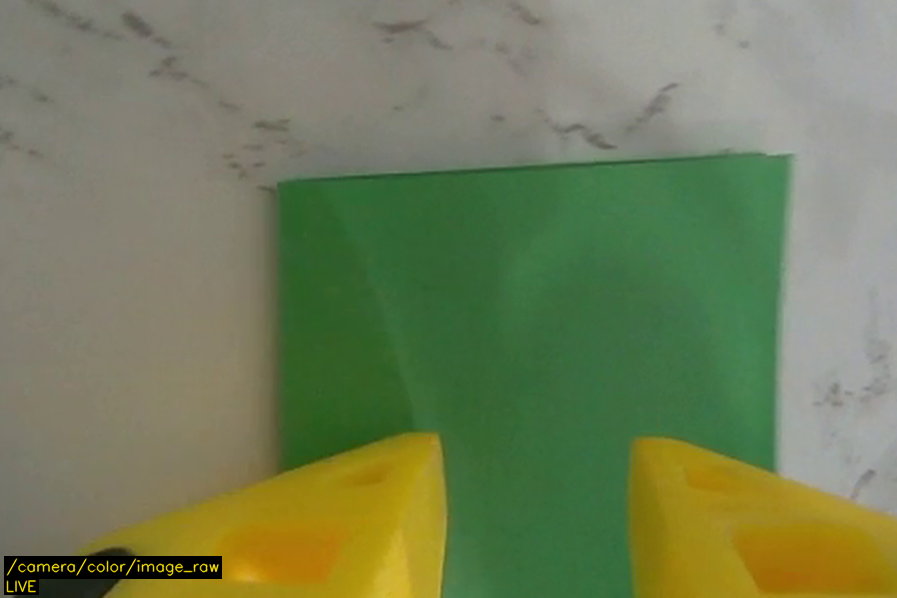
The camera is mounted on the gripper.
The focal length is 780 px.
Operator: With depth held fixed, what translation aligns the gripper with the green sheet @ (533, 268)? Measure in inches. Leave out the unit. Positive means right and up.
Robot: [+0.0, +0.7]
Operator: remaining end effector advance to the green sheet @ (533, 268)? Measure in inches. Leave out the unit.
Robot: 0.8
